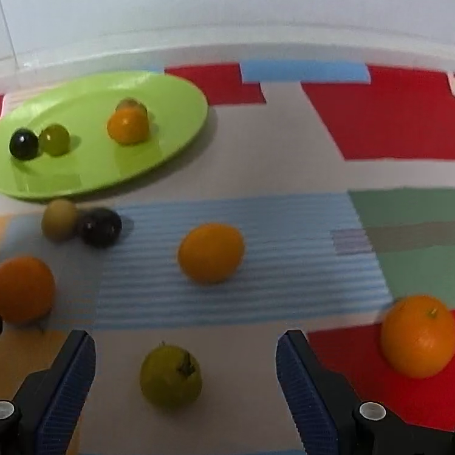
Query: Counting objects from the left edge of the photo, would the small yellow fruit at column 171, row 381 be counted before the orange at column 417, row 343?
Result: yes
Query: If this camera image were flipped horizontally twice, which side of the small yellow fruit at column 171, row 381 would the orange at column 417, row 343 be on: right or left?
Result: right
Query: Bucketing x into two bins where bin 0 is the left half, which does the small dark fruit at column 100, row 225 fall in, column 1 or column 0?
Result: column 0
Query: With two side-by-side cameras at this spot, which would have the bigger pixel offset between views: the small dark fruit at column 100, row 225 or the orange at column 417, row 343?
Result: the orange
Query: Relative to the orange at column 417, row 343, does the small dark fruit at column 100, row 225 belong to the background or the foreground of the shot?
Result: the background
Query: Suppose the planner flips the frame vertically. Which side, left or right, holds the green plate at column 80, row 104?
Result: left
